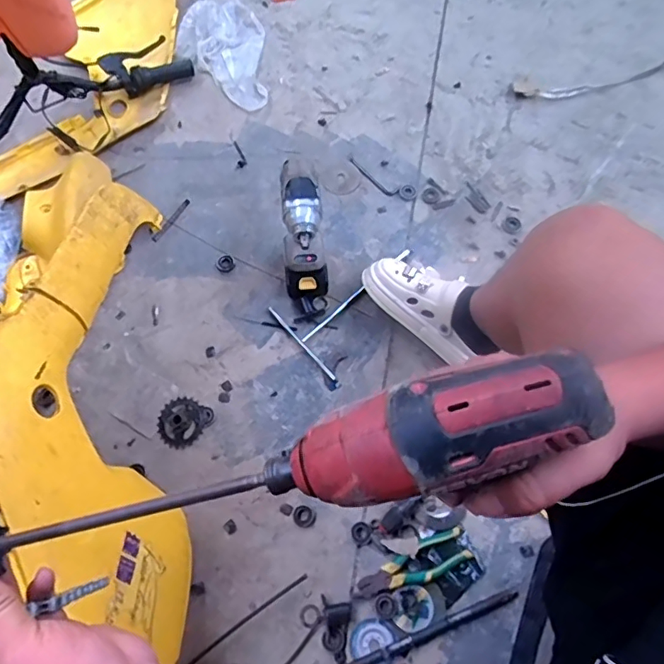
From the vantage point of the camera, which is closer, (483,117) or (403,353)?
(403,353)

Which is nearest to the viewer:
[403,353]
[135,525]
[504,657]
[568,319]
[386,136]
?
[568,319]

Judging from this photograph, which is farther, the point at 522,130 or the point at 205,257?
the point at 522,130

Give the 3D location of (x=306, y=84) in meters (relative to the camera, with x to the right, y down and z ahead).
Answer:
(-0.063, -0.614, 1.287)

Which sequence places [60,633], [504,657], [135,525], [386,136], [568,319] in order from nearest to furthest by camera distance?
[60,633] < [568,319] < [135,525] < [504,657] < [386,136]

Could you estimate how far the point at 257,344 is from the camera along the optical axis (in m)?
1.012

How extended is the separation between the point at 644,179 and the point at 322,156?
0.817 meters

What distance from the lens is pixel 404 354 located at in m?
1.030

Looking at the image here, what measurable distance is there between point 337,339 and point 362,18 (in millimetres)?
948

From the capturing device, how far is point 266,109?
4.078ft

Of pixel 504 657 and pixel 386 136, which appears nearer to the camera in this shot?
pixel 504 657

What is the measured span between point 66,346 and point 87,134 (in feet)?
2.321

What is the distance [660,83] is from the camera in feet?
5.326

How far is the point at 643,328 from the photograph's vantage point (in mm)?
422

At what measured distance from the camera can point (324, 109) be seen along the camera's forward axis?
4.124ft

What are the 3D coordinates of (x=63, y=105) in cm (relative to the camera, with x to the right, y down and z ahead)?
(-63.7, -53.8, 122.6)

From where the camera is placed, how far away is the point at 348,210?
1.149m

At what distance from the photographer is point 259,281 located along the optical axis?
1.064 meters

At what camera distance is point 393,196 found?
1.171m

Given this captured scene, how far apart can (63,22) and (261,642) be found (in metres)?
1.132

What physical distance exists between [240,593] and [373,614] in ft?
0.708

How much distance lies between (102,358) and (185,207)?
0.368 metres

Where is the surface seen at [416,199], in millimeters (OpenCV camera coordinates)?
(190, -302, 1183)
